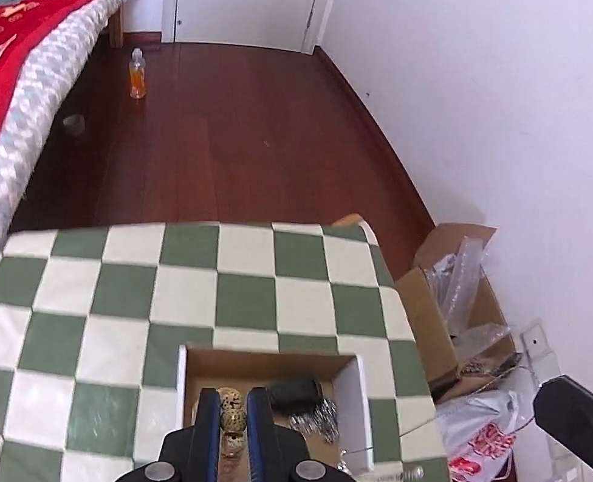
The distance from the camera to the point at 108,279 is 0.408 m.
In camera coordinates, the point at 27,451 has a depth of 0.254 m.
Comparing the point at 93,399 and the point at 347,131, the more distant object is the point at 347,131.
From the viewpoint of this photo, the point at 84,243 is 0.431 m away.
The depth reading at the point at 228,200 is 1.170 m.
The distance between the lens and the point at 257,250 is 0.500 m.
